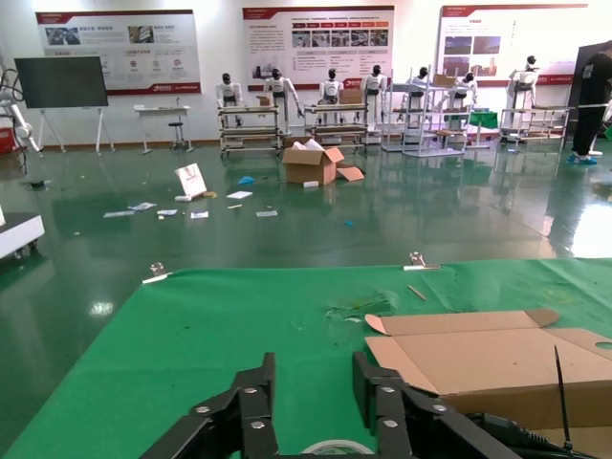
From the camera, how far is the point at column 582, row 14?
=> 5.40 meters
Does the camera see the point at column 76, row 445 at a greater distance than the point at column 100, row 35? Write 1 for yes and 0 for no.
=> 0
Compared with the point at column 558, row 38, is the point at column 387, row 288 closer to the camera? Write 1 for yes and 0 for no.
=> 1
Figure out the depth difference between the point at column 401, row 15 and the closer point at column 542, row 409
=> 5.24 meters
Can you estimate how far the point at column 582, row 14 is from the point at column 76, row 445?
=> 7.39 meters
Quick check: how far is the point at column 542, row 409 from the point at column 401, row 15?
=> 6.37 meters
